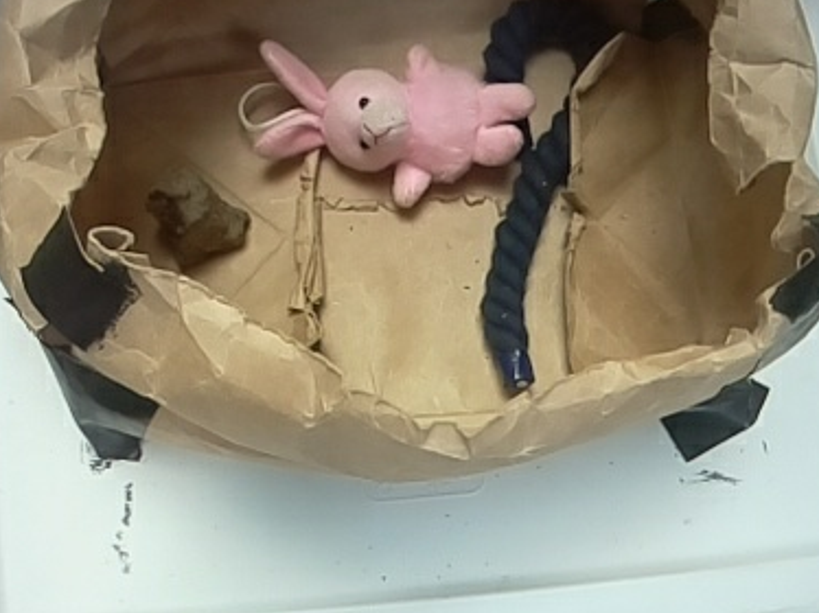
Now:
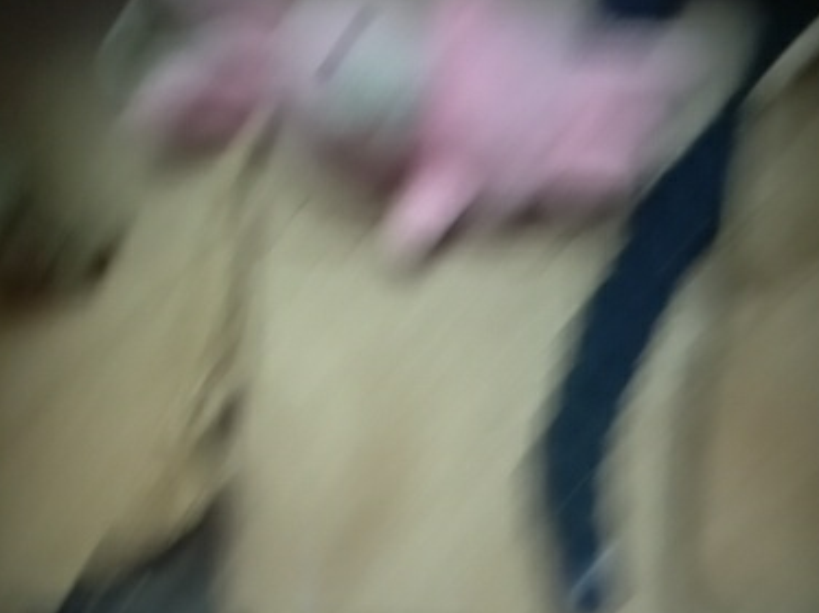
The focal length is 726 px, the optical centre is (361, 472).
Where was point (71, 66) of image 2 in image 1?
[214, 124]
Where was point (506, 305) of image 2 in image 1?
[463, 231]
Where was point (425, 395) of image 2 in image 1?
[424, 281]
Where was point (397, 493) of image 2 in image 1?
[415, 333]
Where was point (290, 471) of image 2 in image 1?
[356, 327]
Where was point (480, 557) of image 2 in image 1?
[462, 362]
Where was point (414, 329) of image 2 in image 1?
[415, 247]
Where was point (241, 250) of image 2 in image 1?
[319, 214]
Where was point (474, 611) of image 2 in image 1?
[462, 390]
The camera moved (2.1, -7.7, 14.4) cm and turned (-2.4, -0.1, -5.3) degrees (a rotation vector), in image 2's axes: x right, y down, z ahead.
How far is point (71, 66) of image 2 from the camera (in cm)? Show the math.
Same point in image 1: (214, 124)
Lens distortion: too large to triangulate
Estimated depth ≈ 17.5 cm
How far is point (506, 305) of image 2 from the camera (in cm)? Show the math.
Same point in image 1: (463, 231)
Lens distortion: small
With the camera's turn undone = (463, 231) rotated by (2.4, 0.1, 5.3) degrees = (489, 207)
Parallax in y = 207 - 305 = -98 px
Pixels from centre = 207 - 472 = -265 px
Depth = (focal length · move down - pixels from centre · move ahead) / parallax = (726 · (-7.7) - (-265) · 14.4) / (-98) = (-5590.2 - (-3816)) / (-98) = -1774.2 / (-98) = 18.1 cm
